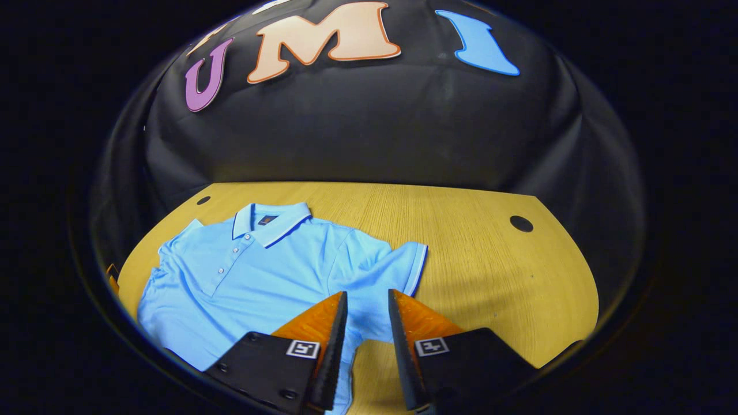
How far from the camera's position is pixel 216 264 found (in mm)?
210

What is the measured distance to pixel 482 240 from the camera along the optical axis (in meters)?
0.258

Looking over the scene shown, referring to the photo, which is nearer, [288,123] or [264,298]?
[264,298]

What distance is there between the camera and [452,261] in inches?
8.99

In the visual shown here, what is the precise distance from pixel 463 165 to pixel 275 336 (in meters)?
0.464

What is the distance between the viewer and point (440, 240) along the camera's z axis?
0.268 m

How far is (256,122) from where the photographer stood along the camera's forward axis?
13.96 inches

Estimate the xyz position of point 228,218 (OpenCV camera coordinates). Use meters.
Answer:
(-0.324, 0.016, 0.336)

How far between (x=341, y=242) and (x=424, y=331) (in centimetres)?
20.0

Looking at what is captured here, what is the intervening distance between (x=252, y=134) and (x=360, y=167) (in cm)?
31.2

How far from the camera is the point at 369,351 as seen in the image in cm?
12.9

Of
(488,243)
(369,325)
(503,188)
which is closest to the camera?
(369,325)

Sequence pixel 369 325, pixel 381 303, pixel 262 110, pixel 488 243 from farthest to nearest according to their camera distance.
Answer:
1. pixel 262 110
2. pixel 488 243
3. pixel 381 303
4. pixel 369 325

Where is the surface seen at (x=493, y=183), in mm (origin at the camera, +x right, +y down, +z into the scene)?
(325, -87, 401)

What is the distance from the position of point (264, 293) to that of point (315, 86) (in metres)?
0.436

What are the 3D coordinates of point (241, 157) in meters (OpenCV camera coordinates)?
(-0.374, -0.185, 0.425)

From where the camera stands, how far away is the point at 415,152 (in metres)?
0.382

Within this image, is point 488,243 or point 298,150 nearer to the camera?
point 488,243

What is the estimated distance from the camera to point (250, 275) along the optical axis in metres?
0.203

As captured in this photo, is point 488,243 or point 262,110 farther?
point 262,110

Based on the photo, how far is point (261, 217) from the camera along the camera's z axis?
329 millimetres

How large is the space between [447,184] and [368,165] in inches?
7.93

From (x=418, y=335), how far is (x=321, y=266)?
175 mm
